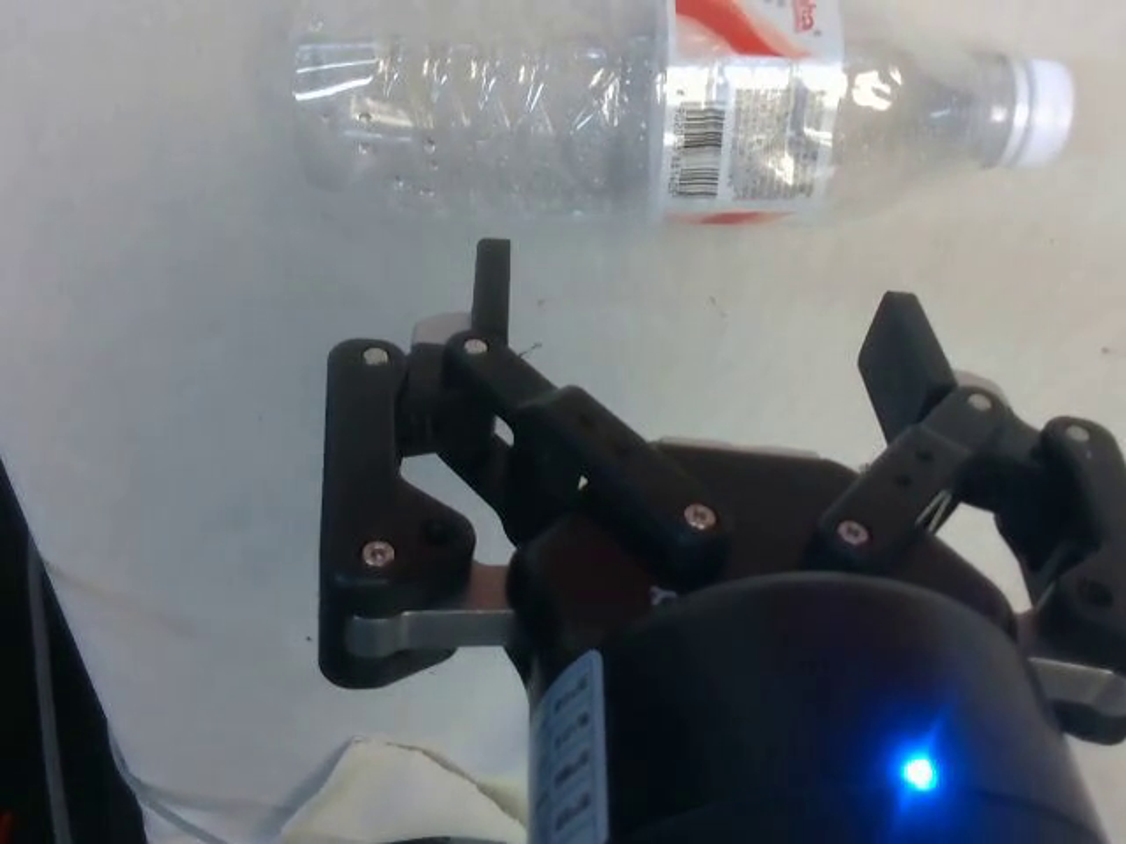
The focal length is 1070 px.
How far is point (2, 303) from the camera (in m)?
0.416
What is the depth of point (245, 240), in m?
0.396
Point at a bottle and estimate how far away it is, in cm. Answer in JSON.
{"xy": [722, 109], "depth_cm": 29.5}
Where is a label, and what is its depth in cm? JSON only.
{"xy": [757, 69], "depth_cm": 29.1}
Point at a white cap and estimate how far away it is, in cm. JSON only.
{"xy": [1045, 88], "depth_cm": 31.0}
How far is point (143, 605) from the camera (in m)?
0.531
